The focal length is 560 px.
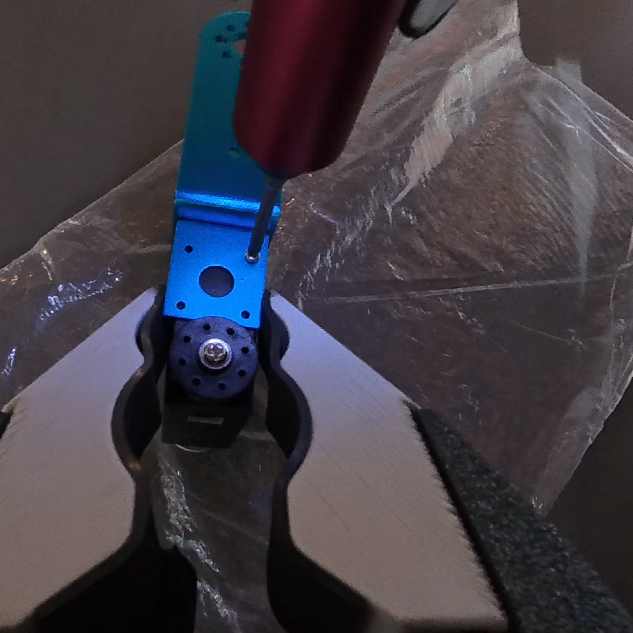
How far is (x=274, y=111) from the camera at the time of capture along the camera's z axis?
9.0 cm

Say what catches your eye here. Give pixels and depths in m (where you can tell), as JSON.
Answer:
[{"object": "black servo", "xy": [207, 377], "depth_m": 0.117}, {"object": "clear plastic bag", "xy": [493, 262]}, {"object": "blue metal bracket", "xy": [215, 234], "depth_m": 0.134}]

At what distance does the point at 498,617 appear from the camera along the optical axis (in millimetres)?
66

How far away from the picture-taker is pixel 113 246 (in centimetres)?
17.9

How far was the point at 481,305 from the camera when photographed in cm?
20.9

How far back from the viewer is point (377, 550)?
7.2 centimetres

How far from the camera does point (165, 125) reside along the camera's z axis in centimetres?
20.8

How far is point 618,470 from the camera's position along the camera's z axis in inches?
7.65

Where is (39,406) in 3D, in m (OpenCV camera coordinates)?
(-0.047, 0.015, 0.087)

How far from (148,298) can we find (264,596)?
0.087 m

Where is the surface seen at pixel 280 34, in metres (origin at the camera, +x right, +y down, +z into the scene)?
(-0.006, -0.039, 0.081)

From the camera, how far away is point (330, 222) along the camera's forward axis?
20.7cm

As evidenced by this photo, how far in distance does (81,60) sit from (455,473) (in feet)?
0.680
